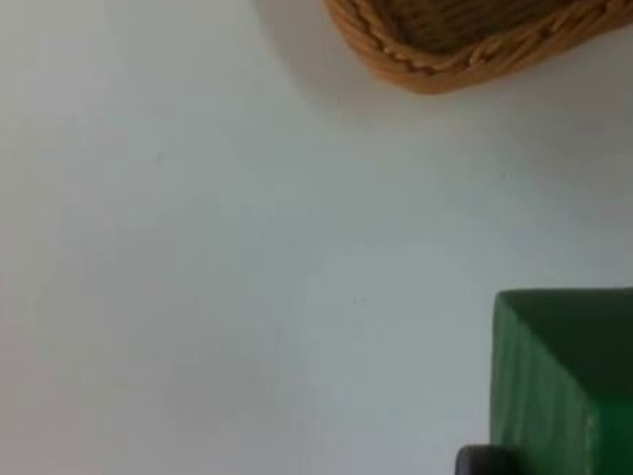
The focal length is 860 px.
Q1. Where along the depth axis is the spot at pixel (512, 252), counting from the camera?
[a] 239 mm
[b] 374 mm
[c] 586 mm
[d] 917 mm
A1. [b] 374 mm

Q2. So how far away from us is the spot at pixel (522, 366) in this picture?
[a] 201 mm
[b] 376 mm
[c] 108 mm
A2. [c] 108 mm

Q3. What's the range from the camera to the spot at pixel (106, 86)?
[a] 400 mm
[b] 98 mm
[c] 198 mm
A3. [a] 400 mm

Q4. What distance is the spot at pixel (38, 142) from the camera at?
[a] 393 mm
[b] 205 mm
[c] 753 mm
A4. [a] 393 mm

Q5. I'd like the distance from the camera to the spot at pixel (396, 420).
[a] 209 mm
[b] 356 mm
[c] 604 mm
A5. [b] 356 mm

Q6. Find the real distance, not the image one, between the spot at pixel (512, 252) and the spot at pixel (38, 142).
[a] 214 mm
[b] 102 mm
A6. [a] 214 mm

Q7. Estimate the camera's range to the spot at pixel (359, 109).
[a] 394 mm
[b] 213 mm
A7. [a] 394 mm

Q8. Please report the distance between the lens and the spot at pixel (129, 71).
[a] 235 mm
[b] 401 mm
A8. [b] 401 mm

